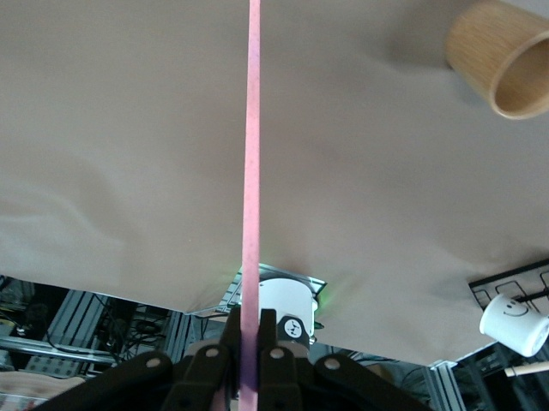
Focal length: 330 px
Could you estimate how far the chopstick seen at column 251, row 171 is from the camera?
(A) 14.8 cm
(B) 27.0 cm
(C) 49.1 cm
(D) 89.3 cm
Answer:
(A)
Camera distance of the spot at pixel column 534, row 282?
(A) 132.4 cm
(B) 71.5 cm
Answer:
(B)
How much further away from here is the spot at pixel column 460, row 239 than the spot at pixel column 431, row 175?
(A) 10.3 cm
(B) 19.9 cm
Answer:
(A)
Could you tell me how far apart the spot at pixel column 209, row 341 and the chopstick seen at column 251, row 171 really are?
(A) 4.2 cm
(B) 2.4 cm
(C) 1.4 cm
(D) 7.2 cm
Answer:
(D)
Guess how far the spot at pixel column 225, row 357 is from the lens.
(A) 11.4 cm
(B) 3.5 cm
(C) 5.2 cm
(D) 7.7 cm
Answer:
(A)
Has the spot at pixel column 129, row 153 got more than 30 cm of space between it and the camera?
(A) No
(B) Yes
Answer:
(B)
So how far away from us is the spot at pixel column 209, row 341 in this picture?
(A) 19.0 cm
(B) 28.6 cm
(C) 12.6 cm
Answer:
(C)
The spot at pixel column 380, row 119 — depth?
(A) 176.7 cm
(B) 47.4 cm
(C) 91.5 cm
Answer:
(B)
